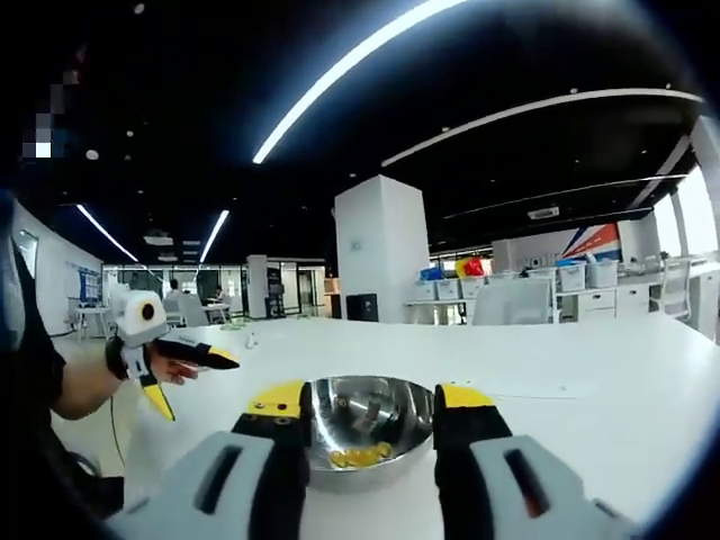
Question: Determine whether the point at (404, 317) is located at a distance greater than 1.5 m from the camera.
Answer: yes

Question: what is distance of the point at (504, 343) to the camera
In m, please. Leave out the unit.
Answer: 0.640

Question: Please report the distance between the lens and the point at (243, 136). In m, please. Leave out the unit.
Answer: 2.155

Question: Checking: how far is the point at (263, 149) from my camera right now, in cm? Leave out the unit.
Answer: 220.0

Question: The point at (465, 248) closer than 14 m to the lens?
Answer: yes

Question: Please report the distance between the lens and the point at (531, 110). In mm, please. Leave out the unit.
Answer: 1806

